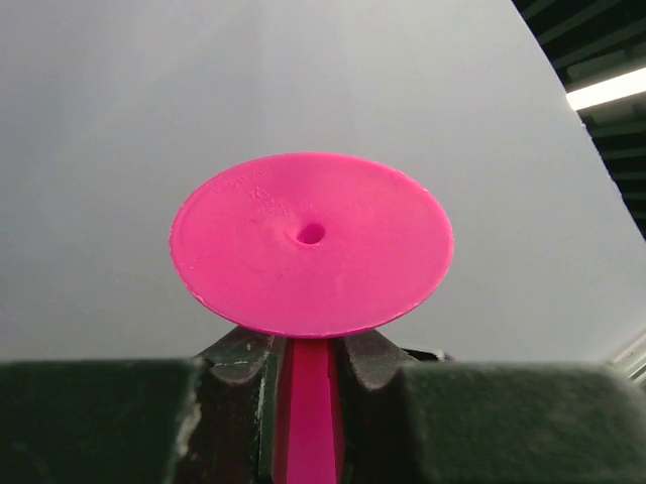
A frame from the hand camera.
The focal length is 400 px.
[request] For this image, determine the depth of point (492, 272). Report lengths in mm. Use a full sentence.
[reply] Along the camera's viewing axis, point (492, 272) is 599 millimeters out.
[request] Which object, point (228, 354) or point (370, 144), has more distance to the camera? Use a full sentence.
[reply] Given point (228, 354) and point (370, 144), the farther one from the lens is point (370, 144).
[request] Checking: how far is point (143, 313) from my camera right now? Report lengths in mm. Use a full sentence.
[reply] The range from the camera to point (143, 313) is 552 millimeters.
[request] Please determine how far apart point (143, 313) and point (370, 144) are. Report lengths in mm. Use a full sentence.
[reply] The distance separating point (143, 313) and point (370, 144) is roughly 393 millimeters.
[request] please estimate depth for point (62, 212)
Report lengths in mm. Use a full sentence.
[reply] Along the camera's viewing axis, point (62, 212) is 529 millimeters out.
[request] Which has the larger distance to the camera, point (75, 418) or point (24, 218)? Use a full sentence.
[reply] When point (75, 418) and point (24, 218) are compared by camera distance, the farther is point (24, 218).
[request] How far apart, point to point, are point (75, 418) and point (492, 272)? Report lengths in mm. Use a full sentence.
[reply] distance from point (75, 418) to point (492, 272) is roughly 637 millimeters
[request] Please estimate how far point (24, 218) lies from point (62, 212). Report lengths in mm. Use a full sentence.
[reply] The estimated distance from point (62, 212) to point (24, 218) is 51 millimeters.
